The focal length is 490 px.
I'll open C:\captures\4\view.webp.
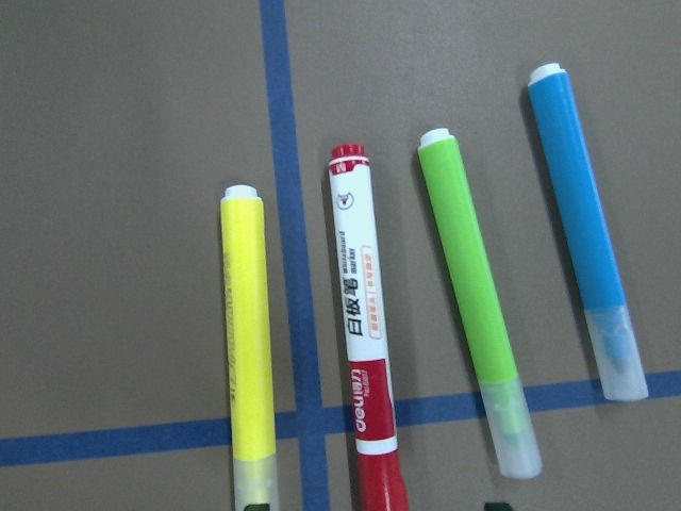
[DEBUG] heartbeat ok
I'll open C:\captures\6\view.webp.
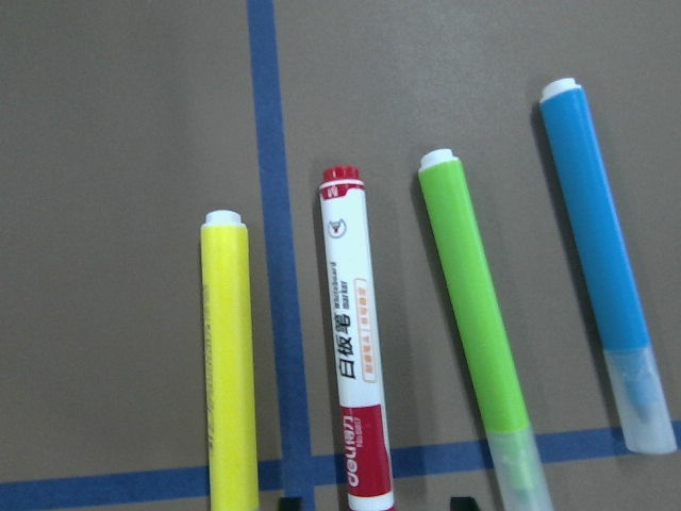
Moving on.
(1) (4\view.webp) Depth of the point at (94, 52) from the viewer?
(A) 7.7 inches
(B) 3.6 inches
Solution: A
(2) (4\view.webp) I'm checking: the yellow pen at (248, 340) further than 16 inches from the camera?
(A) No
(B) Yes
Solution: A
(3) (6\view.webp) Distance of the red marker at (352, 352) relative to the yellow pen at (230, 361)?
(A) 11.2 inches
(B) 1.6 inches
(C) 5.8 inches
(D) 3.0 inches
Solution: B
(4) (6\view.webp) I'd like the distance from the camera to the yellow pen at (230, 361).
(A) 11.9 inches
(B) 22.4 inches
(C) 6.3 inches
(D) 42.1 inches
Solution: C
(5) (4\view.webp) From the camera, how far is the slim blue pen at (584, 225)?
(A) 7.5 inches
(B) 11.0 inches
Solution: A
